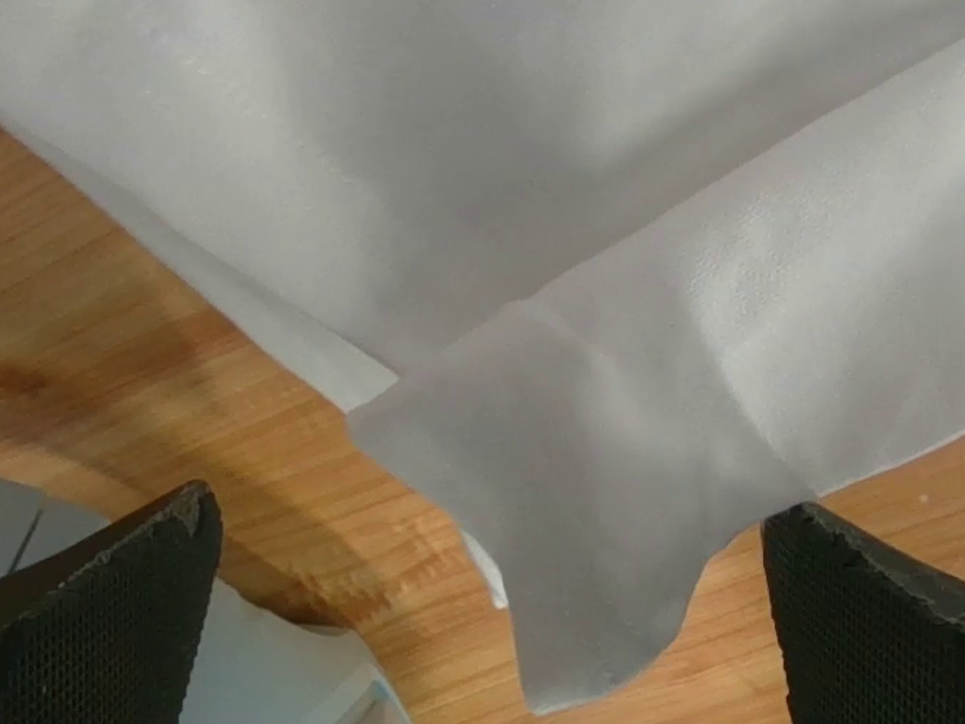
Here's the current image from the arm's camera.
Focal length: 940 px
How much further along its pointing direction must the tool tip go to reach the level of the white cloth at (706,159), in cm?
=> Around 3.5 centimeters to go.
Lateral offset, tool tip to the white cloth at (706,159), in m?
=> Close to 0.032 meters right.
